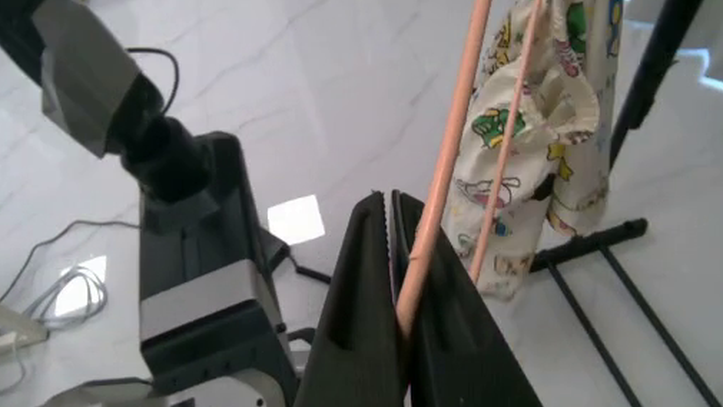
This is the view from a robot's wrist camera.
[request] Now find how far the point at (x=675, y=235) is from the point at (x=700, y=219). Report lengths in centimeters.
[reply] 8.5 centimeters
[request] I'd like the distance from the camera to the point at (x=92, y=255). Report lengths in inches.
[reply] 55.5 inches
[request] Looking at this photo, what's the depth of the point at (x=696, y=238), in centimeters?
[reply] 116.5 centimeters
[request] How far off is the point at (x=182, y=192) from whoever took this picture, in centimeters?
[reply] 55.4 centimeters
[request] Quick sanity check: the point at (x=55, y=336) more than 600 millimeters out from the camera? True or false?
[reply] True
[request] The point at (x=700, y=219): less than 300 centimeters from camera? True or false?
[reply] True
